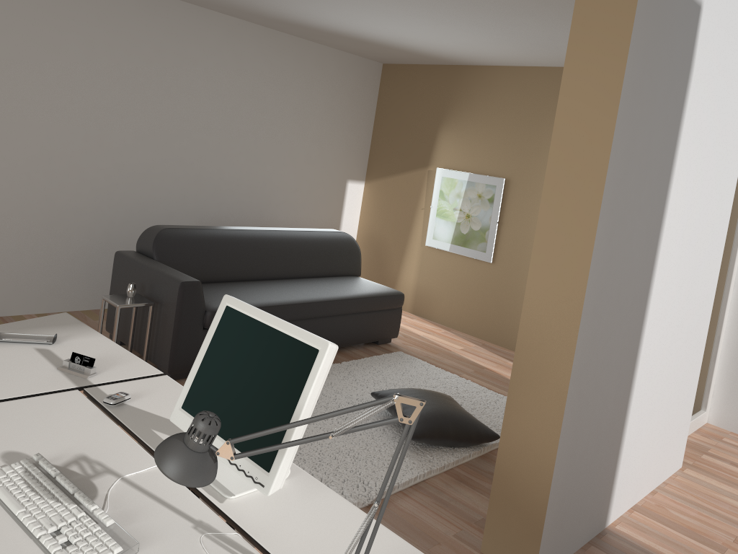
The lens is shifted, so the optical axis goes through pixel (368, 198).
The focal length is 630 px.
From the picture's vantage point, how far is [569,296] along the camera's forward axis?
249 centimetres

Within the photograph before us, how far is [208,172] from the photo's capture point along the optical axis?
577cm

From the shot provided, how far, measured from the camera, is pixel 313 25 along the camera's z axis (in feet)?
18.1

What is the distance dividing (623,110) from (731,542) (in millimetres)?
2261

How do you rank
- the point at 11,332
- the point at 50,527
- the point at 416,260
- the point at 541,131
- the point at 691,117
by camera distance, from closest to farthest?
the point at 50,527, the point at 11,332, the point at 691,117, the point at 541,131, the point at 416,260

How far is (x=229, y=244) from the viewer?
4.91 meters

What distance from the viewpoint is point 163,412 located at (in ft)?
6.58

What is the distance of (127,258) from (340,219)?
3.03 meters

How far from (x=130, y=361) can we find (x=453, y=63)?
4.79 metres

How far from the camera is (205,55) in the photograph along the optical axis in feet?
18.2

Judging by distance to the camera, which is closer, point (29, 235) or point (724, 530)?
point (724, 530)

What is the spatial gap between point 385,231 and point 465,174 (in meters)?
1.22

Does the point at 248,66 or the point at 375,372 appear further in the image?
the point at 248,66

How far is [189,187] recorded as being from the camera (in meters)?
5.65

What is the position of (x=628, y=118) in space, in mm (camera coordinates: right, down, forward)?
(1015, -312, 2479)

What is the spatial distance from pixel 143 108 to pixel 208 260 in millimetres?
1464

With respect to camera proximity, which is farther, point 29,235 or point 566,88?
point 29,235

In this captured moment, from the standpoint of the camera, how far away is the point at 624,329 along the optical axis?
281 centimetres

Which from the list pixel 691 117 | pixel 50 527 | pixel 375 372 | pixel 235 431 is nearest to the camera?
pixel 50 527

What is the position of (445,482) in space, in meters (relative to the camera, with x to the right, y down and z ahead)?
(0.39, 1.45, 3.24)

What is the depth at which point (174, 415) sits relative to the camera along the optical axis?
1800 mm

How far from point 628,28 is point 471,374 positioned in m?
3.33

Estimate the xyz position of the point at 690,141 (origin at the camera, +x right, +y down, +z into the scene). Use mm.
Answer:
(1546, -272, 3047)
